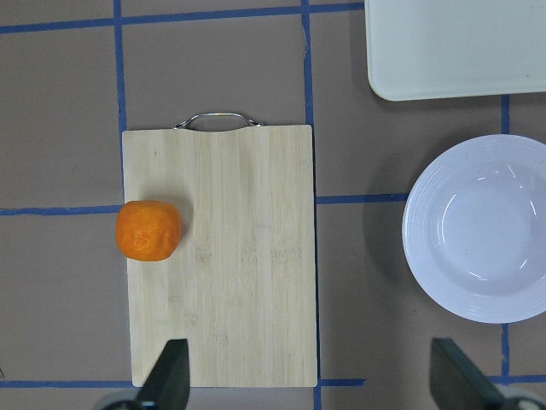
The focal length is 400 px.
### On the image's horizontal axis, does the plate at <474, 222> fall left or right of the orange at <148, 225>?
Right.

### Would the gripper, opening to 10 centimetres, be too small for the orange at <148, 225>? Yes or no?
No.

